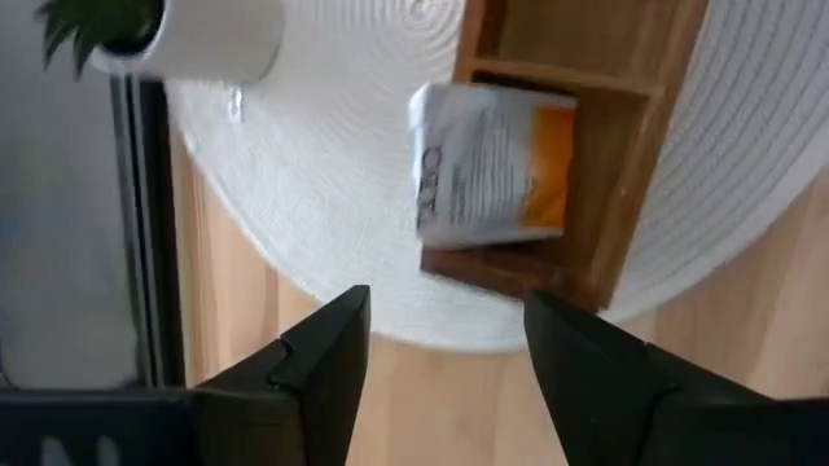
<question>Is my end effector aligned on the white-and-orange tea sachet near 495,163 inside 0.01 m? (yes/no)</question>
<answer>no</answer>
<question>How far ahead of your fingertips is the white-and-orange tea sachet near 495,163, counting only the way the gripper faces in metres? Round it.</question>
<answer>0.07 m</answer>
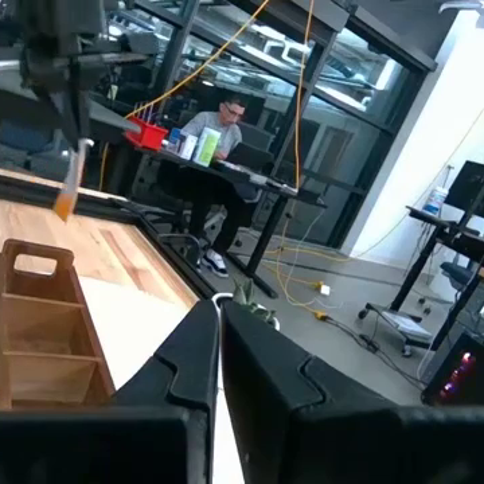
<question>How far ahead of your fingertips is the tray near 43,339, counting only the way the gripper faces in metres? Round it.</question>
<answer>0.24 m</answer>
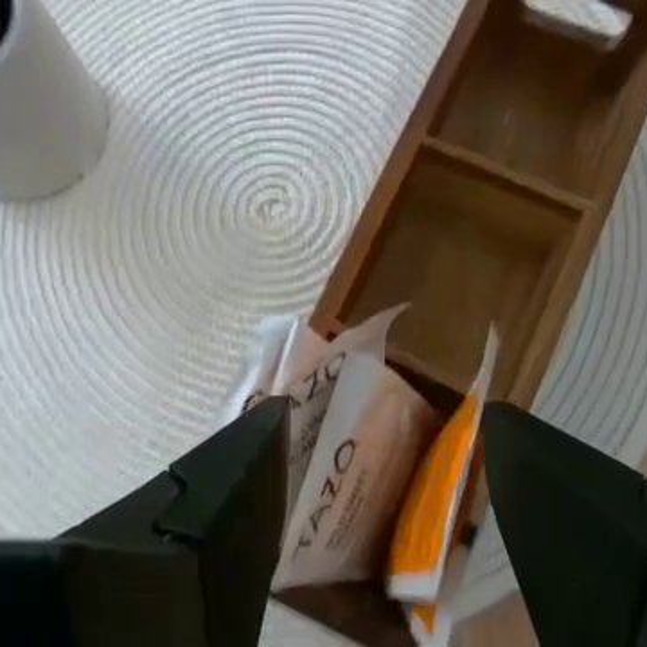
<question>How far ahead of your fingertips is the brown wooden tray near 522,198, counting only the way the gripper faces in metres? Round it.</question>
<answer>0.12 m</answer>
